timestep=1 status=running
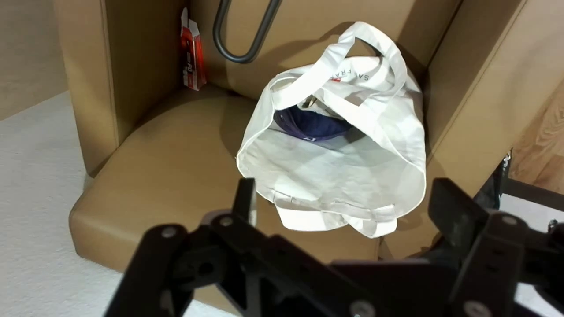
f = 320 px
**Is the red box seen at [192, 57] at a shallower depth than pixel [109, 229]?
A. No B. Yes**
A

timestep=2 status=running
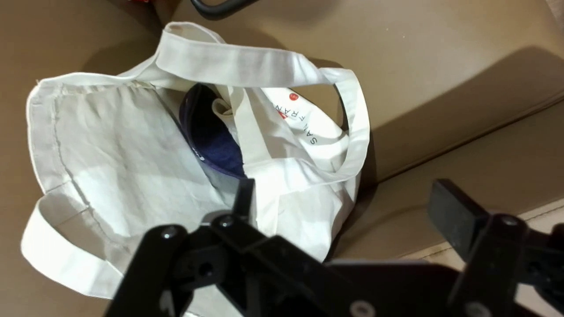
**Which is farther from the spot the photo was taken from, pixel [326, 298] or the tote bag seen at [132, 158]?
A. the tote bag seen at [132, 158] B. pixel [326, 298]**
A

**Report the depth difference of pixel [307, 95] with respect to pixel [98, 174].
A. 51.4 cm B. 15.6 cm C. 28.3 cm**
B

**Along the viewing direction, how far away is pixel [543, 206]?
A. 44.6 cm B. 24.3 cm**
B

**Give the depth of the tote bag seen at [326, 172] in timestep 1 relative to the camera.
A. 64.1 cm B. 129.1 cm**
A

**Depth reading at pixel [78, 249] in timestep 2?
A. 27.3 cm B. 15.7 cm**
A

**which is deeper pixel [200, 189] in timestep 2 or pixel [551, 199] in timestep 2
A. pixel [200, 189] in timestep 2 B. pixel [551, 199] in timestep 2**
A

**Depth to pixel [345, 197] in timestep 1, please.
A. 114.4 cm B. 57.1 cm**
B

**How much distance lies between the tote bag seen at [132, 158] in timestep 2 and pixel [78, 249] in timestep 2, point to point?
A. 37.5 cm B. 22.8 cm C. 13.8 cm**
C

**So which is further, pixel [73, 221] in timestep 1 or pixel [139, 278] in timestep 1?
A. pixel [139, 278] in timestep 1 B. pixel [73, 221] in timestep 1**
B

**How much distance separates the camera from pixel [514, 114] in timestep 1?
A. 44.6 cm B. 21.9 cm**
A

